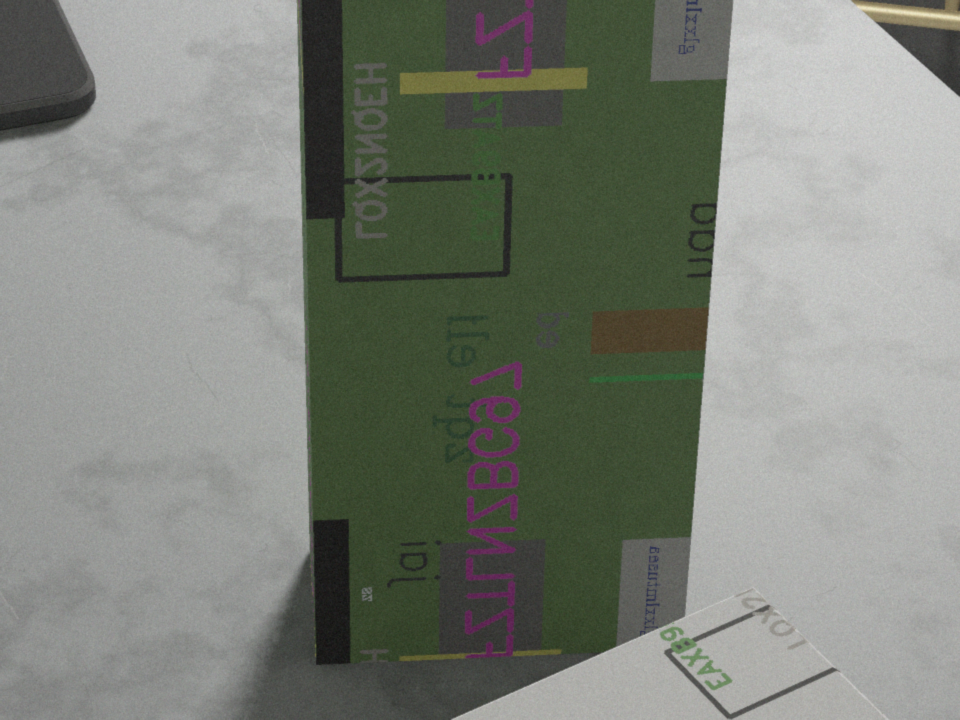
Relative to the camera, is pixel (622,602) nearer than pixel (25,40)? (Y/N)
Y
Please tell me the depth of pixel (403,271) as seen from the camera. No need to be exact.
~631 millimeters
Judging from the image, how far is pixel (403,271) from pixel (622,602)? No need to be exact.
~106 millimeters
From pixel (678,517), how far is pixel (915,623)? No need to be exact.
~71 millimeters
